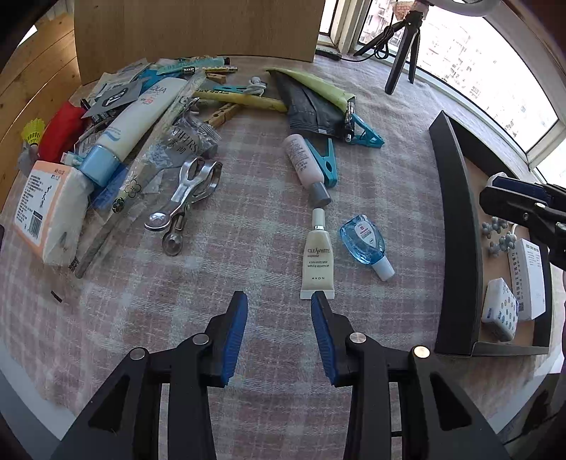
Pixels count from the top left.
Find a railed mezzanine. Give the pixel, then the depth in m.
I can't see the railed mezzanine here.
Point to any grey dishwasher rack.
No grey dishwasher rack in view, so I can't say.
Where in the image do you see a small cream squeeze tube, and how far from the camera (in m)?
(317, 260), 0.156 metres
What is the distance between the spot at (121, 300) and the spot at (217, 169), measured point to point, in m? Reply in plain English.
That's roughly 0.134 metres.
